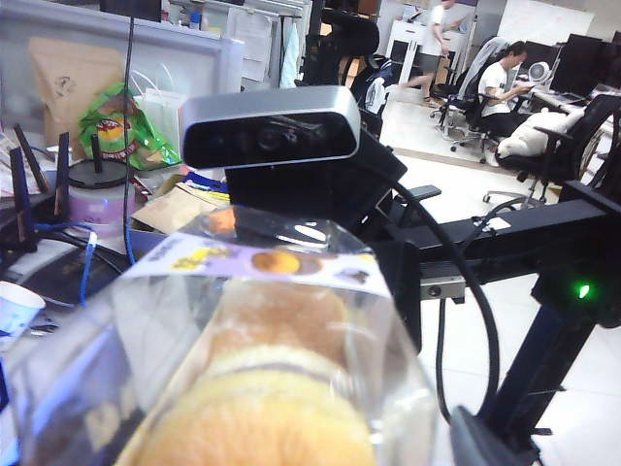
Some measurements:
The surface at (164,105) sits 1044 mm from the camera.
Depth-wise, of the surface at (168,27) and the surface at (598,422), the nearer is the surface at (168,27).
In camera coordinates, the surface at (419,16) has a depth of 5211 mm.
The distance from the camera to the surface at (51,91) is 1036 mm.
